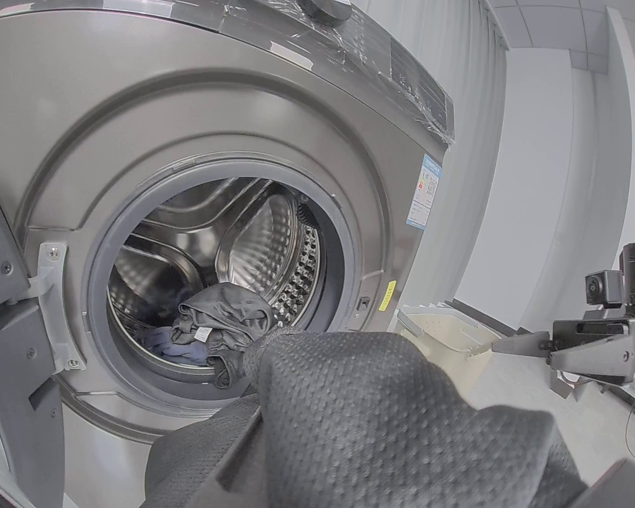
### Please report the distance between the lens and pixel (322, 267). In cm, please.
Approximately 36.5 cm

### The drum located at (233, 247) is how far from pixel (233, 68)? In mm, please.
Approximately 390 mm

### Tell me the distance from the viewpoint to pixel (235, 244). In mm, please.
Approximately 510 mm

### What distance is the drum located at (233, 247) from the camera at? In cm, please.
Approximately 50.7 cm

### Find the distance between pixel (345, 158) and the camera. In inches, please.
Approximately 10.4 in

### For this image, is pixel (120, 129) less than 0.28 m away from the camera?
Yes

